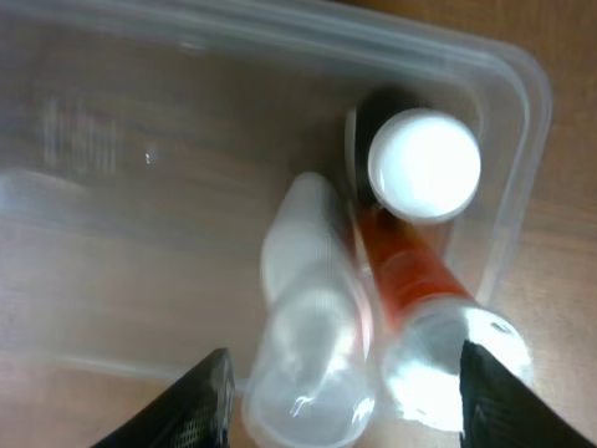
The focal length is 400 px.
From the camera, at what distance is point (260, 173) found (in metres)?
0.231

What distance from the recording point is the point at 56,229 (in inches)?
9.86

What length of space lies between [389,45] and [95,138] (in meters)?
0.169

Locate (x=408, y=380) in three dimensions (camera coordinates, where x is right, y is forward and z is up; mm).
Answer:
(28, 99, -39)

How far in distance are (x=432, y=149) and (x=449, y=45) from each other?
129mm

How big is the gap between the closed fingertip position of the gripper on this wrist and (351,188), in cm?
14.6

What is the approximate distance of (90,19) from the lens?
8.56 inches

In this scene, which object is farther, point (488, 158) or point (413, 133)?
point (488, 158)

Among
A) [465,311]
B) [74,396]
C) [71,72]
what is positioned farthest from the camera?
[74,396]

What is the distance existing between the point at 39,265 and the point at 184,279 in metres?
0.089

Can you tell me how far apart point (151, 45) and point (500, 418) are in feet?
0.746

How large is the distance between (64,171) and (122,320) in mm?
97

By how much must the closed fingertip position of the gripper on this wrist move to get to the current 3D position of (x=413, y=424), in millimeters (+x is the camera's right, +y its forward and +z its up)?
(70, 171, -101)

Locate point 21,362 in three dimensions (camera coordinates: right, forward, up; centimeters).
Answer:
(-18.0, 27.8, -9.1)

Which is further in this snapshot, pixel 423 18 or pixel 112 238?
pixel 112 238

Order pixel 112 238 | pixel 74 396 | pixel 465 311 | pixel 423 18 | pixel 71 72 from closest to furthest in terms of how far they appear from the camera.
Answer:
pixel 465 311 < pixel 423 18 < pixel 71 72 < pixel 112 238 < pixel 74 396

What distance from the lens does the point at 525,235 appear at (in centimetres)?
22.7

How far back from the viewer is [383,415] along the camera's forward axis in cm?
26.6

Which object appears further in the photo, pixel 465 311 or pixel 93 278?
pixel 93 278

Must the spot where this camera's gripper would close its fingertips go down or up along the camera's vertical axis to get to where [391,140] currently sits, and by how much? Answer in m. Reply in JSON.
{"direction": "up", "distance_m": 0.058}

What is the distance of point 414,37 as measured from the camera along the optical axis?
0.205 m

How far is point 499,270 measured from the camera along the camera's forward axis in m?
0.233

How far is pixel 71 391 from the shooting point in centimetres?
28.1

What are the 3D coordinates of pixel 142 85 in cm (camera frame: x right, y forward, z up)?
(-8.4, 22.4, 7.5)

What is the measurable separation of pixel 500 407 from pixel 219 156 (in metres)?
0.194

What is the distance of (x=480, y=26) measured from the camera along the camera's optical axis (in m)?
0.201

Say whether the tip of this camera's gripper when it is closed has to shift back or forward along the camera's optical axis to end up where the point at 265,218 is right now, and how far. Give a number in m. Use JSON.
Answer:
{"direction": "forward", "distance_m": 0.143}
